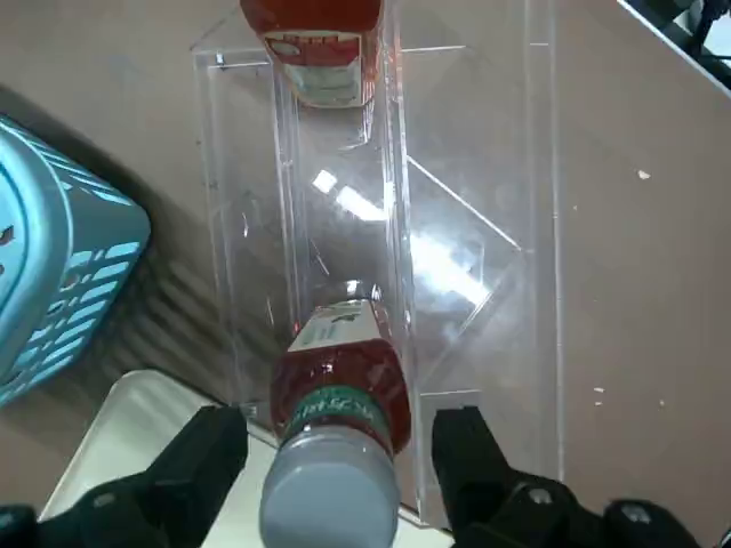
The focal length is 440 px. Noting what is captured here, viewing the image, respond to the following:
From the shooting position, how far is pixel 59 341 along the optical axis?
327mm

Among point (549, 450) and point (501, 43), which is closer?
point (501, 43)

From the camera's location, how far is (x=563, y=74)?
0.377 m

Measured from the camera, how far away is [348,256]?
0.390 m

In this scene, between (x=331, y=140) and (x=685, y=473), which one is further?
(x=685, y=473)

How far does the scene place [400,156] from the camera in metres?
0.382

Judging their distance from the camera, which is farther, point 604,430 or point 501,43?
point 604,430

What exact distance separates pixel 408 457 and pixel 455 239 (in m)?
0.205

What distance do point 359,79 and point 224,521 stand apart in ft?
1.312

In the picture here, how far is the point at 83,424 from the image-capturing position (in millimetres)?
406

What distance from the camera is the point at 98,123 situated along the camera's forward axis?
378mm

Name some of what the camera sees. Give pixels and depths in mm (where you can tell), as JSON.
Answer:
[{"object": "clear acrylic rack", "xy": [480, 287]}, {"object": "turquoise slotted basket", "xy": [63, 257], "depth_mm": 221}]

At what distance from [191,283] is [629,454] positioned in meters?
0.436

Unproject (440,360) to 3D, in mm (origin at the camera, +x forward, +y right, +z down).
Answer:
(401, 65, 74)

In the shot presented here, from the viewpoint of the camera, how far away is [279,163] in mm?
382

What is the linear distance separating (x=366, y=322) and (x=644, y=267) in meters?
0.298

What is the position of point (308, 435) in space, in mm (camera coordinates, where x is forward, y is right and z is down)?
(134, -18, 48)

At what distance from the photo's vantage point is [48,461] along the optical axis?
0.409m
